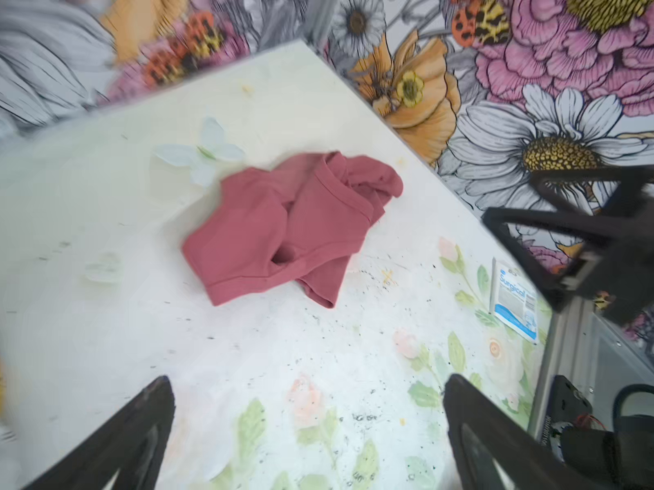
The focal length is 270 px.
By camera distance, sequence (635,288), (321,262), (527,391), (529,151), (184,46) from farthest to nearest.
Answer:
1. (529,151)
2. (527,391)
3. (184,46)
4. (321,262)
5. (635,288)

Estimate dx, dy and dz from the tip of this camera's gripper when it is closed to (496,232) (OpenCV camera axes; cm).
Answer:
(13.8, -5.8, 12.7)

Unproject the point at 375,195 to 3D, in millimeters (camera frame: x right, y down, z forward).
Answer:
(78, -78, 461)

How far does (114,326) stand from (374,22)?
2.100 feet

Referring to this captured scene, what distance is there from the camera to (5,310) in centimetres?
24.3

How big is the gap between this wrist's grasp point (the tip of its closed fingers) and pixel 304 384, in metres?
0.251

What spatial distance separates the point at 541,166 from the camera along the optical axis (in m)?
0.516

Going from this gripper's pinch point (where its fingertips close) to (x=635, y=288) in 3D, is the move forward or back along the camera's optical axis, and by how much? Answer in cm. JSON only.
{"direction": "forward", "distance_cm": 8.1}

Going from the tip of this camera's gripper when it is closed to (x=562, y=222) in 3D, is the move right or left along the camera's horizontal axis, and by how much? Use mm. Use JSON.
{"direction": "right", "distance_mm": 153}

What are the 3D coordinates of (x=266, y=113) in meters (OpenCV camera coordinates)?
(-0.103, -0.207, 0.452)

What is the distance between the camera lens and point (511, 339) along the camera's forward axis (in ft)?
1.550

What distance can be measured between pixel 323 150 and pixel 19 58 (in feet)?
1.241

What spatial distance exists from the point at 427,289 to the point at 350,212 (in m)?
0.180

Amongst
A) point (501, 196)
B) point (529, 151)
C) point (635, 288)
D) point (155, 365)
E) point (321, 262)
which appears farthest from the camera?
point (501, 196)

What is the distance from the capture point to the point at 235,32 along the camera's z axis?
1.500 feet

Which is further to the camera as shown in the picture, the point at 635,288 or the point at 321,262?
the point at 321,262

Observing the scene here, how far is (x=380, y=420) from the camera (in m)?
0.342

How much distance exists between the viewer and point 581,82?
42.4 cm

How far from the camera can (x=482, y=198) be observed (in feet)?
2.015

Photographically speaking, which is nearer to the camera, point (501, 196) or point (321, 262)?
point (321, 262)

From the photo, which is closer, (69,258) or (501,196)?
(69,258)

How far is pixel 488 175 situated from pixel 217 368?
0.592 m

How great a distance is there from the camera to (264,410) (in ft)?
0.977

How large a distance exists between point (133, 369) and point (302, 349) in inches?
6.93

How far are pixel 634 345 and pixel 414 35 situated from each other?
724 millimetres

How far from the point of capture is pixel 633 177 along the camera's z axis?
0.228 m

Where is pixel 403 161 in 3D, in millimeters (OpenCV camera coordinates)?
(147, -152, 539)
